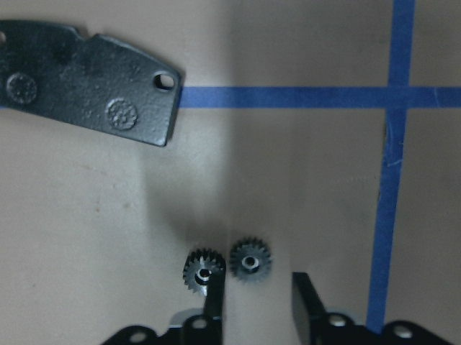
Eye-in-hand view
Input: find the forward offset of the small black gear at (250, 254) from the fingertips along the gripper's pointing direction
(in millimeters) Format: JSON
Output: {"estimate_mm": 14}
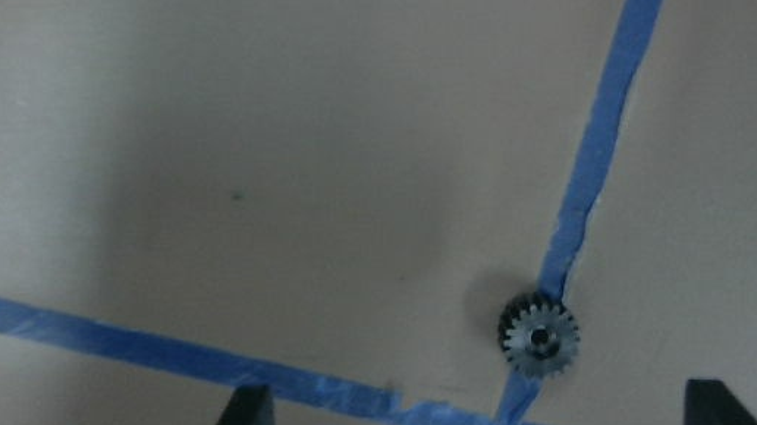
Input: find the forward offset of the small black gear from the fingertips along the gripper's pointing direction
(in millimeters) Format: JSON
Output: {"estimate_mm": 30}
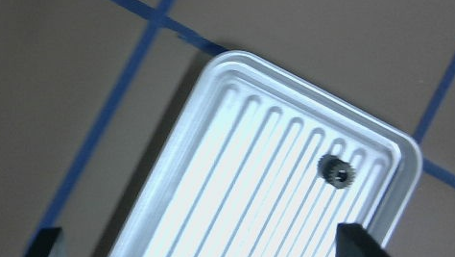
Input: find the forward offset of the small black gear from the fingertips along the gripper's pointing direction
(in millimeters) Format: JSON
Output: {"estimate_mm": 199}
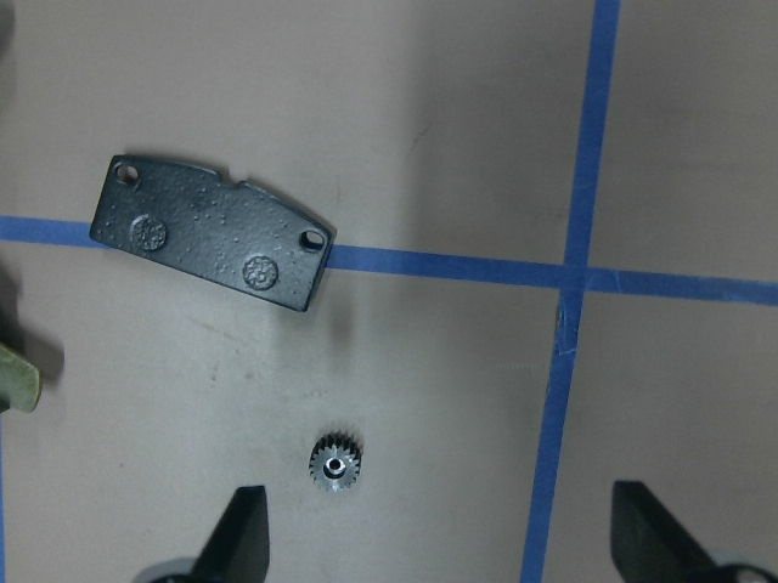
Input: find the forward offset of the small black gear from the fingertips along the gripper's pointing direction
(in millimeters) Format: JSON
Output: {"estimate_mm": 78}
